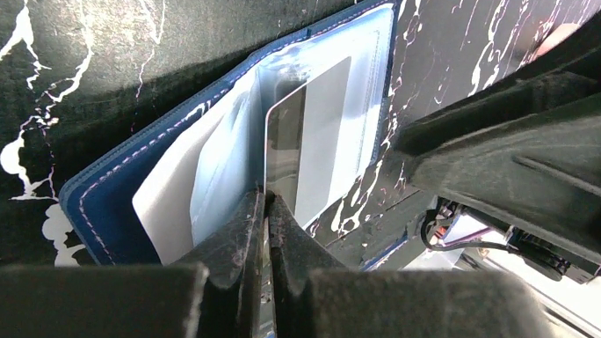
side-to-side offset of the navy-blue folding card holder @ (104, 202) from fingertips Left 4.4 cm
